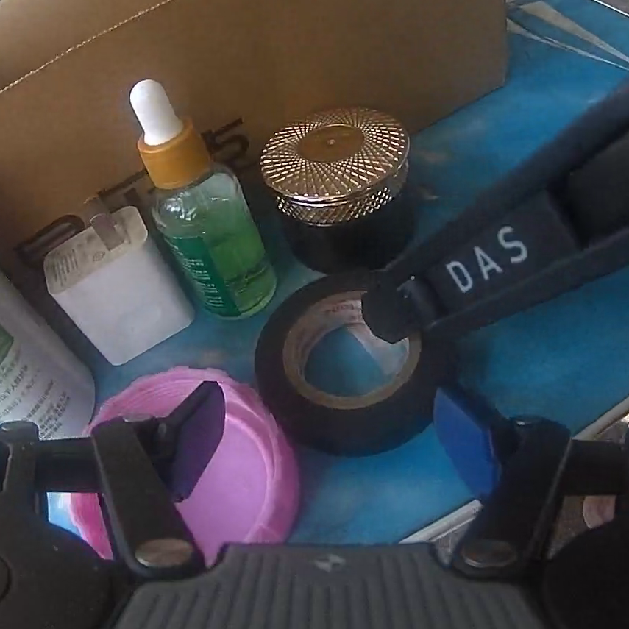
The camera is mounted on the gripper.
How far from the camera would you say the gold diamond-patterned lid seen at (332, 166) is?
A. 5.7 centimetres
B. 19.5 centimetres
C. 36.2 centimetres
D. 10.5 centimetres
B. 19.5 centimetres

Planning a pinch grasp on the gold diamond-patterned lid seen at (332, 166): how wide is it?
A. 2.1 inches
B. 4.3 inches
A. 2.1 inches

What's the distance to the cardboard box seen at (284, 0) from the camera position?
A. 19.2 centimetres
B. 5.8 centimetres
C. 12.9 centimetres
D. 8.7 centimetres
A. 19.2 centimetres

